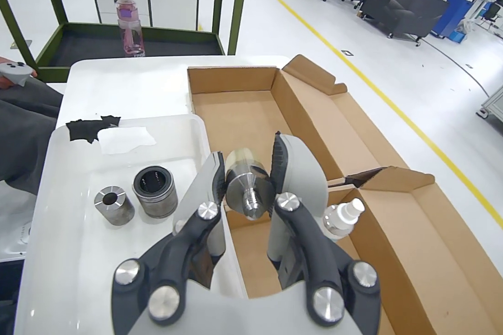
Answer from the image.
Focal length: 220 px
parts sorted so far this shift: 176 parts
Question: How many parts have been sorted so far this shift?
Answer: 176 parts

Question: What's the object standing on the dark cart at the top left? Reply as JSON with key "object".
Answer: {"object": "pink bottle"}

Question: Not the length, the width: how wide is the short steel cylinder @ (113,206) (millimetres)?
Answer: 38

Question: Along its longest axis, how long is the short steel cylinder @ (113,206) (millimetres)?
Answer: 61

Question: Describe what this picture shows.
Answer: A two-fingered gripper holds a cylindrical metal part over an open cardboard box, beside a white tray with two more metal cylinders, in a workspace with a white floor and a yellow line.

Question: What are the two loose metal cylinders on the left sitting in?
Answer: A white tray

